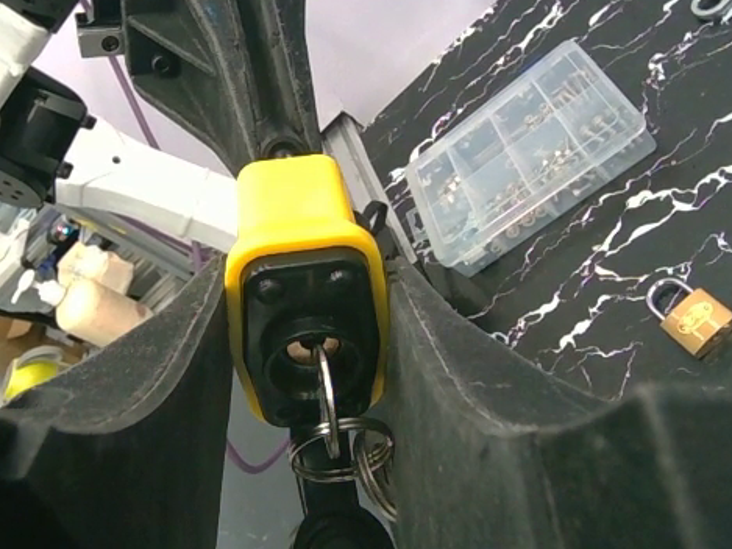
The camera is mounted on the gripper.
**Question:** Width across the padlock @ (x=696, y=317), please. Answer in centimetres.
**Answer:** around 3.7 centimeters

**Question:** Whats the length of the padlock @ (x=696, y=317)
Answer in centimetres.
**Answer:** around 6.2 centimeters

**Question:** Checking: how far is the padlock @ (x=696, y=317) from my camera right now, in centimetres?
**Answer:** around 43.7 centimeters

